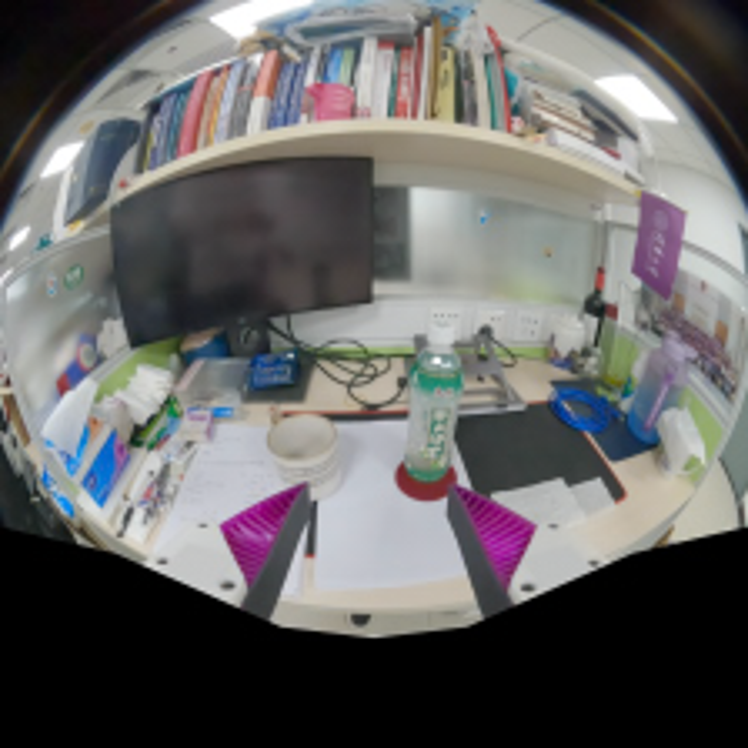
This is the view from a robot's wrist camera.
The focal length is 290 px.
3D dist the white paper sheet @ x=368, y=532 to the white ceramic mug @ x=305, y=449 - 149mm
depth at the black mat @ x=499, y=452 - 423mm
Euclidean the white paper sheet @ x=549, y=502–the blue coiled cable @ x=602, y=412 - 299mm
